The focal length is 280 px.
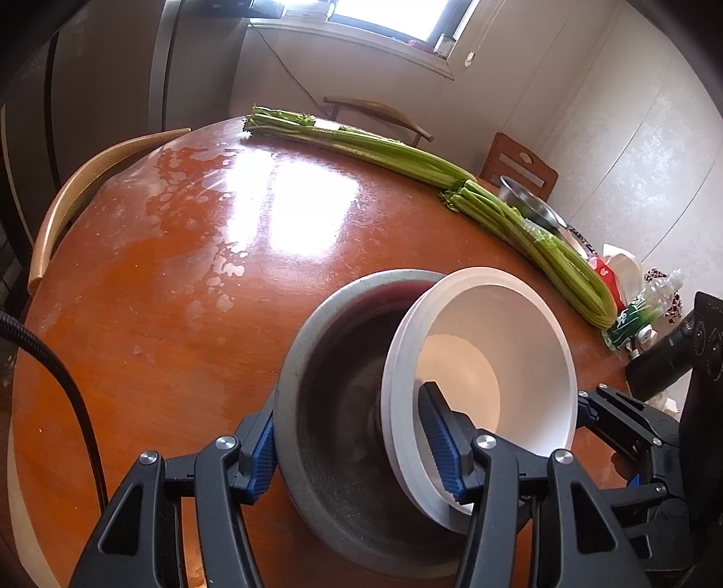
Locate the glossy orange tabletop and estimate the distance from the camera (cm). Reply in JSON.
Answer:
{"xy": [181, 281], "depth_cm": 18.0}

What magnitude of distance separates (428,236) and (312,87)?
1.062m

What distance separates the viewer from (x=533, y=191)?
1.039m

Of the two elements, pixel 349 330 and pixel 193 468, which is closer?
pixel 193 468

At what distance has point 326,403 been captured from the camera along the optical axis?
0.116 metres

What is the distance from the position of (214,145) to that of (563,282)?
600 millimetres

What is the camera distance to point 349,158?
0.397 m

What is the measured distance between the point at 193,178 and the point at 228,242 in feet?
0.429

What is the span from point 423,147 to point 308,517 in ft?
4.554

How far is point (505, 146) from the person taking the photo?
3.003 feet

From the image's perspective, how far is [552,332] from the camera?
11.4 centimetres

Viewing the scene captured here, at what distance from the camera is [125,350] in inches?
5.32

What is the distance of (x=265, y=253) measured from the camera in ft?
0.736

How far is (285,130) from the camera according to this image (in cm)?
35.7

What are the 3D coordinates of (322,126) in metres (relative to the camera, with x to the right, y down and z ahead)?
(-0.059, -0.302, 0.365)

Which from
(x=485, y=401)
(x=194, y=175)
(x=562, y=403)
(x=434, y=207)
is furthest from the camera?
(x=434, y=207)

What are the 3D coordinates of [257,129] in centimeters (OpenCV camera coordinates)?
(-16.2, -30.0, 34.9)

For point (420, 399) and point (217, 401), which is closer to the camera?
point (420, 399)
